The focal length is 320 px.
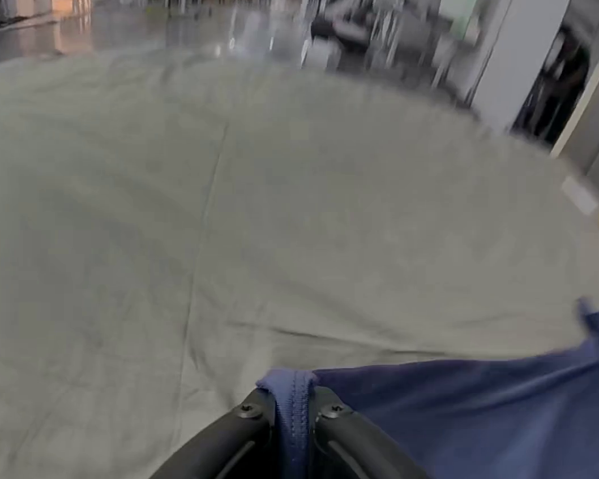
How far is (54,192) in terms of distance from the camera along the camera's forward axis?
0.306 metres

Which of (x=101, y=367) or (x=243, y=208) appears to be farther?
(x=243, y=208)

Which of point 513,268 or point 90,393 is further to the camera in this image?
point 513,268

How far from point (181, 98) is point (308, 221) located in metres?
0.422

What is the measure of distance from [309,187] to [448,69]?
4.246 metres

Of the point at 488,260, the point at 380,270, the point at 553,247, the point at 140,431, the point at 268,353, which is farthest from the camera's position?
the point at 553,247

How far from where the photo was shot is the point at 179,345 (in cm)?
22.6

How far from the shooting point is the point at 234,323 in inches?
9.99

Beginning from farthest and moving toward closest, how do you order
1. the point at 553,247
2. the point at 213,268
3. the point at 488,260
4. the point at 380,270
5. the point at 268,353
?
the point at 553,247 → the point at 488,260 → the point at 380,270 → the point at 213,268 → the point at 268,353

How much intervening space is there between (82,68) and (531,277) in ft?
3.674

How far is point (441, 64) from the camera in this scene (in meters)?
3.462

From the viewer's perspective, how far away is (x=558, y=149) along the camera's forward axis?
90.2 cm

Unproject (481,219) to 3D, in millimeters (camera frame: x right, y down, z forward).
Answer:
(326, -37, 520)

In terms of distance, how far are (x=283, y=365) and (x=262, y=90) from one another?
26.96 inches

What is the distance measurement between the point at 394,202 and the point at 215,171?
26.1cm

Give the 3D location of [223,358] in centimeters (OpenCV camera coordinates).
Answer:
(-5.7, 9.0, 22.9)

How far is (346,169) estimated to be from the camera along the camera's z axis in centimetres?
50.7

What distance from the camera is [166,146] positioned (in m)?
0.431

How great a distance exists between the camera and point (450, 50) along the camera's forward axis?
302.4 centimetres

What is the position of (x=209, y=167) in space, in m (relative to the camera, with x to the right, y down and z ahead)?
(-0.120, -0.098, 0.414)

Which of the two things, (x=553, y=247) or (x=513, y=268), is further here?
(x=553, y=247)

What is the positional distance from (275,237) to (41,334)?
9.59 inches

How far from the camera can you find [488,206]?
57.7cm
